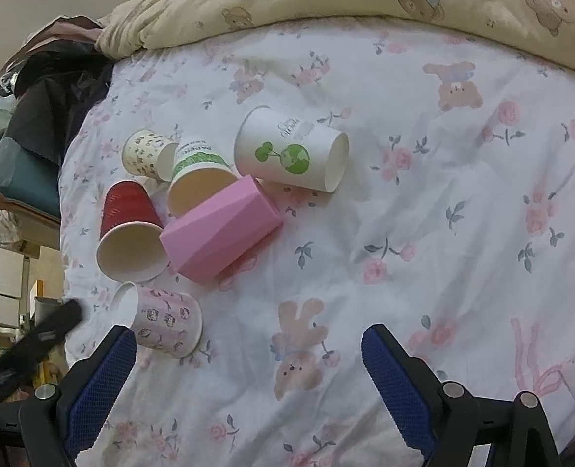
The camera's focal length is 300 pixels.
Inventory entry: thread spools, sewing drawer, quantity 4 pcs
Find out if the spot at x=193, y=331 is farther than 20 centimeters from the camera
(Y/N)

Y

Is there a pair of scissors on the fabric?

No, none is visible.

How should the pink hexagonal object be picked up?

Grip it gently across its narrower sides, taking care not to bump the spools right beside it.

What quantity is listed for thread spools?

4 pcs

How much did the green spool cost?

The photo can't tell what the green spool cost.

